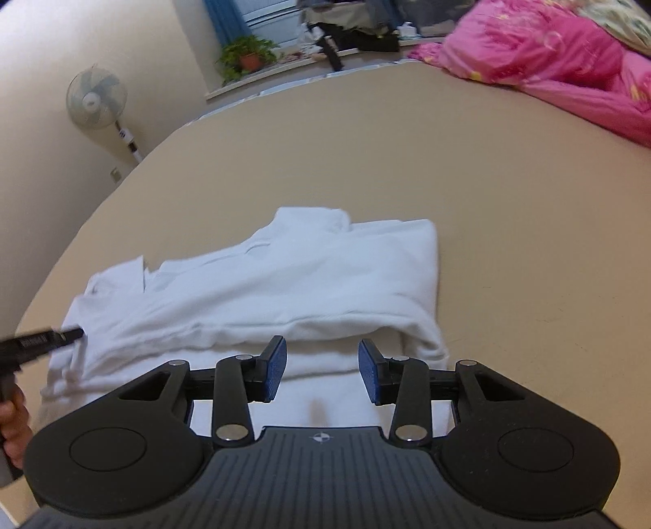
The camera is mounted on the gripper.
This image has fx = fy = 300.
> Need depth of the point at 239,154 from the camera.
64 centimetres
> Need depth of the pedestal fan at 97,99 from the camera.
128 centimetres
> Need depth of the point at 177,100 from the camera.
167 centimetres
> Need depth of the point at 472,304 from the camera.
23 centimetres
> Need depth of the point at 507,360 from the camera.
19 centimetres
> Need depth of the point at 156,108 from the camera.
167 centimetres
